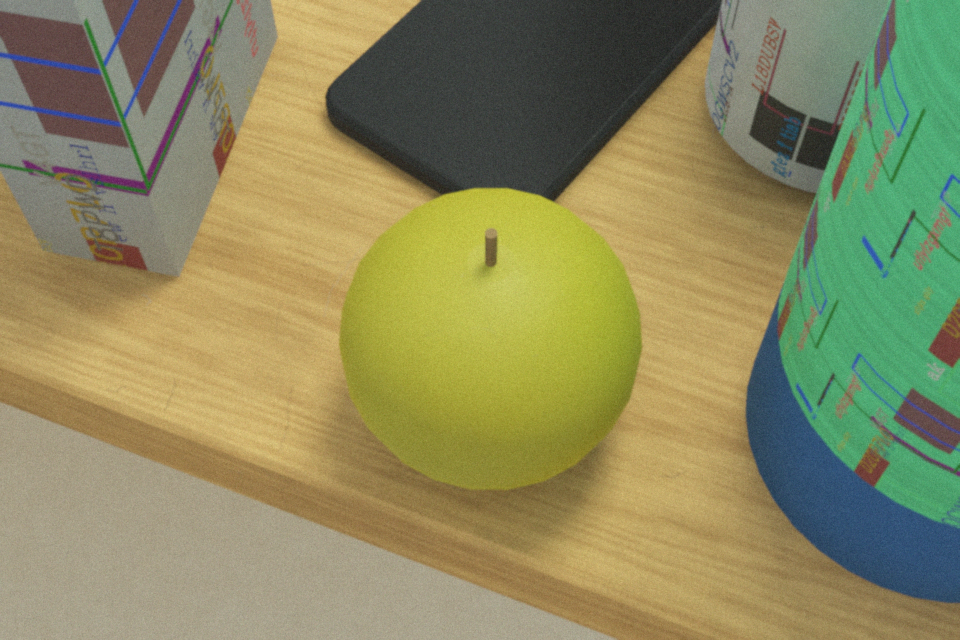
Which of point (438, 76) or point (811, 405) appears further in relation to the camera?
point (438, 76)

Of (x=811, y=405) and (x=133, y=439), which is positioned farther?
(x=133, y=439)

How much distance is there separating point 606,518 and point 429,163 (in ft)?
0.35

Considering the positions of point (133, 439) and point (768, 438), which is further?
point (133, 439)

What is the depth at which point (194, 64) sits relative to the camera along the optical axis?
310mm

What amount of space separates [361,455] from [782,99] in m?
0.14

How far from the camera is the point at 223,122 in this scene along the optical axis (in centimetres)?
33.8

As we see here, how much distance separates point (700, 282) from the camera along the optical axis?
32.7 centimetres

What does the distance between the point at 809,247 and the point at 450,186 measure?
4.56 inches

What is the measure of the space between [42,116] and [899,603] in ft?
0.72

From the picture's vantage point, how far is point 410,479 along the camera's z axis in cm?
29.9

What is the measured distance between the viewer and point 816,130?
1.031 feet

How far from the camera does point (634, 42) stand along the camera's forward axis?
359mm

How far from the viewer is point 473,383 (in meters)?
0.25

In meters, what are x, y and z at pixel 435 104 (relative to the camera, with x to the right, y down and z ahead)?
(-0.012, -0.059, 0.347)

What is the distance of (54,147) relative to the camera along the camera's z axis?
288 mm

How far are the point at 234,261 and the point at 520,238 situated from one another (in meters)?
0.10

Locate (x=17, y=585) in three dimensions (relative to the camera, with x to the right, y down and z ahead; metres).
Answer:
(-0.390, 0.224, 1.063)

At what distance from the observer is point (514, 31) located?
361 mm

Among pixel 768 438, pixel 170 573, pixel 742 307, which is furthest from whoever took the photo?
pixel 170 573

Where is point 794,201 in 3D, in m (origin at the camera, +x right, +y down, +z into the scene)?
(0.085, -0.032, 0.340)

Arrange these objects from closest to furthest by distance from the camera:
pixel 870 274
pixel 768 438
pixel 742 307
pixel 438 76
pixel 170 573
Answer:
pixel 870 274
pixel 768 438
pixel 742 307
pixel 438 76
pixel 170 573

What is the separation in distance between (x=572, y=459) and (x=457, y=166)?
0.10 meters
